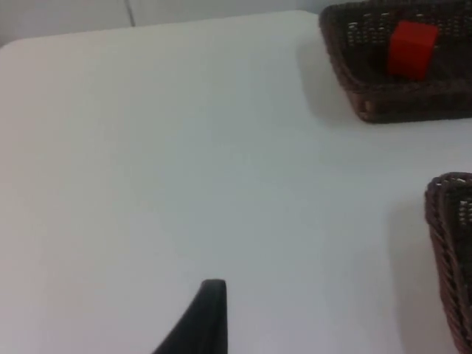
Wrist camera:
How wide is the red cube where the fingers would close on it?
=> roughly 50 mm
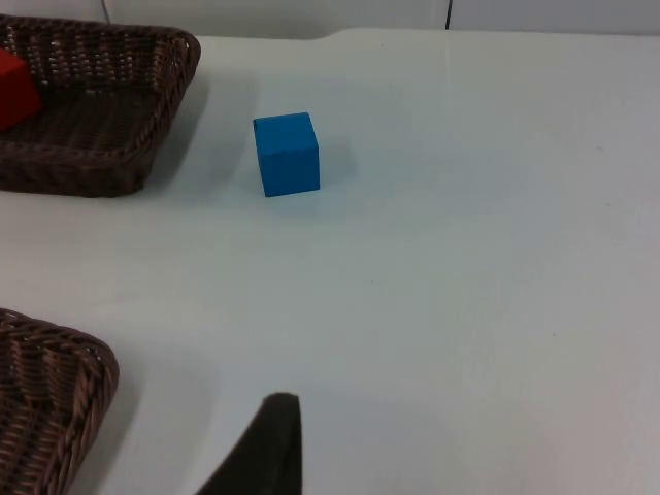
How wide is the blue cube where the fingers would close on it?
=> roughly 51 mm
